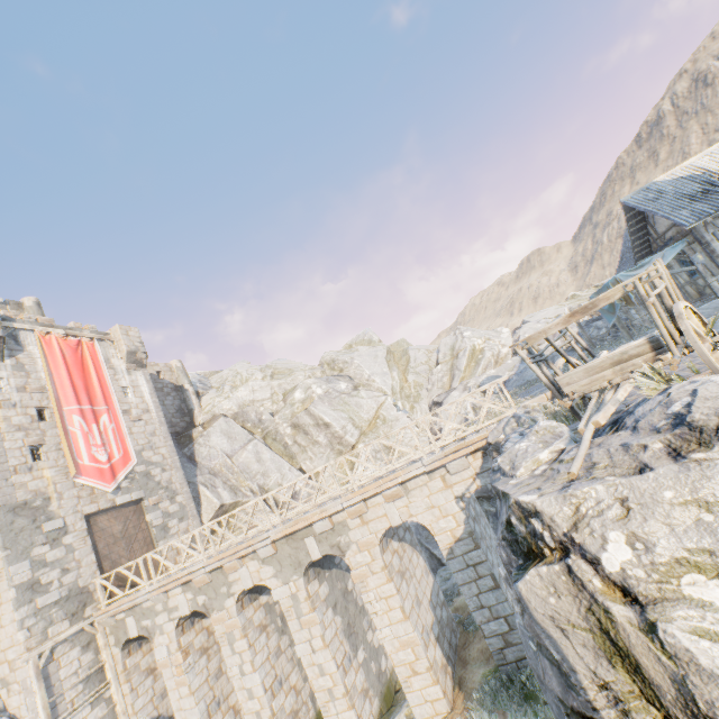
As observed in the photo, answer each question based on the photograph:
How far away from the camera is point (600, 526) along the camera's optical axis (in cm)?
258

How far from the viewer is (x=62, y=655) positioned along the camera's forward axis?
43.7 ft

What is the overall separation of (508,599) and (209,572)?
10323 mm

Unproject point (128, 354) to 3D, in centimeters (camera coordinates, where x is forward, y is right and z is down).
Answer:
(2239, -1438, -31)

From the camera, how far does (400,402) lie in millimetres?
30750

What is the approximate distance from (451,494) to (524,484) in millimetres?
7783

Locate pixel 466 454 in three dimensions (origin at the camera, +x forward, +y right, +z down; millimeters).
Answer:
(10867, 3243, 2870)

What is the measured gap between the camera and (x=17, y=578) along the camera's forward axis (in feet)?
43.7

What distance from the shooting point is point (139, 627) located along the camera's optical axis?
1416 centimetres

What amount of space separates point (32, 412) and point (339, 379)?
72.4ft

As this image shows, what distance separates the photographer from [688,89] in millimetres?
78625

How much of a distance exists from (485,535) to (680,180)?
18.3 metres

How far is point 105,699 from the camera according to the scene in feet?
45.1

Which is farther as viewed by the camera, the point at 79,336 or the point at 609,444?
the point at 79,336

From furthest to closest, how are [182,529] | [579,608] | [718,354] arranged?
1. [182,529]
2. [718,354]
3. [579,608]

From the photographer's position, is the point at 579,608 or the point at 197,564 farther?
the point at 197,564

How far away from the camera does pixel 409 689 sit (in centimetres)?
1086

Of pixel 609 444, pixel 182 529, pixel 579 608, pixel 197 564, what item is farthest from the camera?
pixel 182 529

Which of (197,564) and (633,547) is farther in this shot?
(197,564)

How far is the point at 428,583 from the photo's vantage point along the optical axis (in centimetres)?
1377

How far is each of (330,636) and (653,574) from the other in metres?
12.9

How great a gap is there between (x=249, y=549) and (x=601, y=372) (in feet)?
40.7

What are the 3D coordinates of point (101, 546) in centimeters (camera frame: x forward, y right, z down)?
(1641, -1177, 854)
